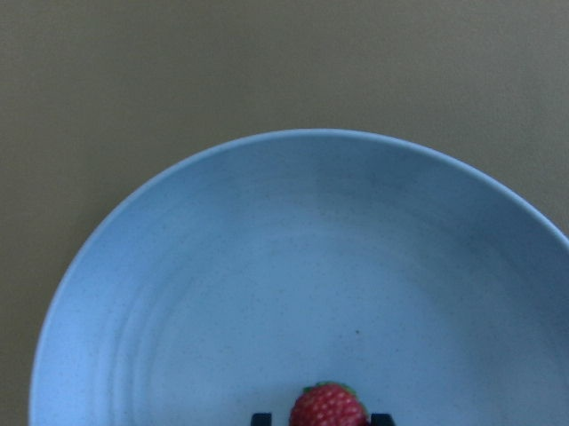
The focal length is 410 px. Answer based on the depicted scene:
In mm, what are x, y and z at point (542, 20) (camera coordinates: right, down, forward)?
(101, -75, 160)

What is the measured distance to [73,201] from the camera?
19.5 cm

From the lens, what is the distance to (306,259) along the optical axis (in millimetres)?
171

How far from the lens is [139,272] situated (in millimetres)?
170

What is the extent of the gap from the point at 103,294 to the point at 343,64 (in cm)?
13.8

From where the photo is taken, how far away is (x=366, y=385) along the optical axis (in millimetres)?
166

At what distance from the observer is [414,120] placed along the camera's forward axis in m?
0.168

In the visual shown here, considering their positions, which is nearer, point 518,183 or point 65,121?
point 518,183

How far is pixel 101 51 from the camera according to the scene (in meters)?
0.193

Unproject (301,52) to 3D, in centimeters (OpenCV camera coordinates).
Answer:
(0.7, -6.8, 17.6)

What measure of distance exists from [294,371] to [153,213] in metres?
0.087

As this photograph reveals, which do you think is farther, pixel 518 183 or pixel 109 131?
pixel 109 131

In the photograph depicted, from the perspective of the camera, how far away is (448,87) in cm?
16.6

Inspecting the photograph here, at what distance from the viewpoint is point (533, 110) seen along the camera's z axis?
0.160m

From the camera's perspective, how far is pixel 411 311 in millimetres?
164

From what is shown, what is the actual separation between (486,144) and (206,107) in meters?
0.118

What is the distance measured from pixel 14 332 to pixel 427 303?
0.633ft

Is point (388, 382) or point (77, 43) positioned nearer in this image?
point (388, 382)

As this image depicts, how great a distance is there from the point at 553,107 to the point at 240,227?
0.132 m

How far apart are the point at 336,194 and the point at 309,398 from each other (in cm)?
7.7

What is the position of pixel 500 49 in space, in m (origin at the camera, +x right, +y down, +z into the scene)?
(0.085, -0.064, 0.162)
